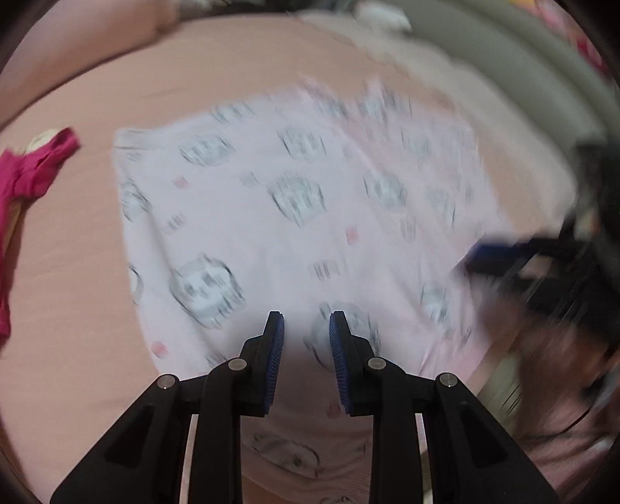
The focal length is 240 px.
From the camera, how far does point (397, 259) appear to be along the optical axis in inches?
6.07

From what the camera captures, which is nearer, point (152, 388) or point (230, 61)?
point (152, 388)

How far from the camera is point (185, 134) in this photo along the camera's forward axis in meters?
0.182

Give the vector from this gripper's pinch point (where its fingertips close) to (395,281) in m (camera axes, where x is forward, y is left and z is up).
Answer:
(0.015, -0.057, 0.018)

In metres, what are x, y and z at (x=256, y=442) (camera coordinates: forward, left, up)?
(0.096, 0.026, -0.098)

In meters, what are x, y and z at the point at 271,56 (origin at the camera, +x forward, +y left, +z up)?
(0.320, 0.064, 0.360)

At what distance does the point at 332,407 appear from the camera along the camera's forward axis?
110 mm

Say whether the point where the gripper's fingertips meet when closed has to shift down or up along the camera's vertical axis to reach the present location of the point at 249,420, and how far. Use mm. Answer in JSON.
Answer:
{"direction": "down", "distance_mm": 50}

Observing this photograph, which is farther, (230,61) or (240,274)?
(230,61)

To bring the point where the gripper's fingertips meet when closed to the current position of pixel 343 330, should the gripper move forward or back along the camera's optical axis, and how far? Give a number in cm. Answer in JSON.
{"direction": "back", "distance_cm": 3.5}

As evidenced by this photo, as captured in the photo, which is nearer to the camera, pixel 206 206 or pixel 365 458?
pixel 365 458

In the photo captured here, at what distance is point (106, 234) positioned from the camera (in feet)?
0.421

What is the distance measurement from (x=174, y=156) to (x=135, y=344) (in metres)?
0.148

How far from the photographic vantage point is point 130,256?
0.408 feet

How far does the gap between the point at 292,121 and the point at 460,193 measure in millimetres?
190

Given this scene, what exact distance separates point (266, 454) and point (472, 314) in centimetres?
17.1

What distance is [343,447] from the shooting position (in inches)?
3.97

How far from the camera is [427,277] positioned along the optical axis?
15.3cm

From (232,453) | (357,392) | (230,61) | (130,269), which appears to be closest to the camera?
(232,453)

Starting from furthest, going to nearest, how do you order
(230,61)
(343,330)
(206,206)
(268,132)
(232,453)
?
(230,61) > (268,132) > (206,206) > (343,330) > (232,453)

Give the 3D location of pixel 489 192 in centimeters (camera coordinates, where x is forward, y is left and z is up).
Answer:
(24.0, -24.0, 8.3)

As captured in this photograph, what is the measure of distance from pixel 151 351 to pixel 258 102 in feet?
0.829

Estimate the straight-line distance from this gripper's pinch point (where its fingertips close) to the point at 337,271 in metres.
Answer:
0.034

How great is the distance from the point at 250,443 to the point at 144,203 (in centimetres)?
16.9

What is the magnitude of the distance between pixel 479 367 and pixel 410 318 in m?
0.081

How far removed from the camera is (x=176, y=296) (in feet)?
0.393

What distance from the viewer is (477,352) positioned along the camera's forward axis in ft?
0.455
